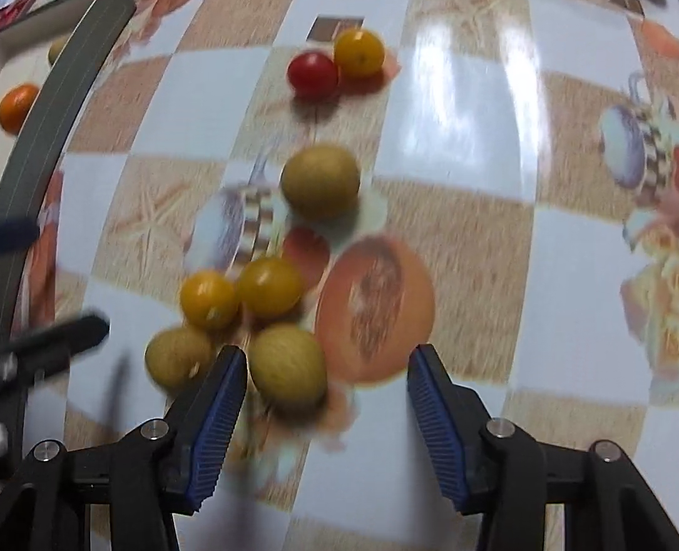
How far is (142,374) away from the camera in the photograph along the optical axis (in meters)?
0.148

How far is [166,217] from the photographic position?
159 millimetres

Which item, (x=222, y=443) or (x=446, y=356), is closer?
(x=222, y=443)

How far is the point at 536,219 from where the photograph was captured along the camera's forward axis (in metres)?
0.127

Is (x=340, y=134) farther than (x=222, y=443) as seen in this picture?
Yes

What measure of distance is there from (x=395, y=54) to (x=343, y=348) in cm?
12.8

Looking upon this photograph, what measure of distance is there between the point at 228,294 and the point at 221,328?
1.9 cm

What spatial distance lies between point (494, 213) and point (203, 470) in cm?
12.3

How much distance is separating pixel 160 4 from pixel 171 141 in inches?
5.26

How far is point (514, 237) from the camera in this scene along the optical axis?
0.421 feet

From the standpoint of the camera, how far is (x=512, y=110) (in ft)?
0.446

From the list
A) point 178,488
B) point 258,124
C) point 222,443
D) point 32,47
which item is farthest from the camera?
point 32,47

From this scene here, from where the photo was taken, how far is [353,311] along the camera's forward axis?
13.6 centimetres

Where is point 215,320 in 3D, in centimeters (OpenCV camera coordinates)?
(-4.4, 1.6, 13.1)

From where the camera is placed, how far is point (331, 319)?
13.7 centimetres

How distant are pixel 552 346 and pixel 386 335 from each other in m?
0.060

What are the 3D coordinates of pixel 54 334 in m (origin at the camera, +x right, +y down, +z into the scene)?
(-0.101, 0.022, 0.109)

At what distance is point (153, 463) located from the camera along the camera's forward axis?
0.215 feet

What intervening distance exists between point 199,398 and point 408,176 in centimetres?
10.5

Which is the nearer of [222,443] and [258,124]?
[222,443]

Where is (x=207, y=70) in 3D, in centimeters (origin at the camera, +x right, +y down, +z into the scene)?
(-6.8, -10.6, 17.1)

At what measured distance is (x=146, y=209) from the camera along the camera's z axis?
0.162m

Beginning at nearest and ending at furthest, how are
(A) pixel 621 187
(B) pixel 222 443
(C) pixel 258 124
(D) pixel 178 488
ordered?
(D) pixel 178 488 < (B) pixel 222 443 < (A) pixel 621 187 < (C) pixel 258 124
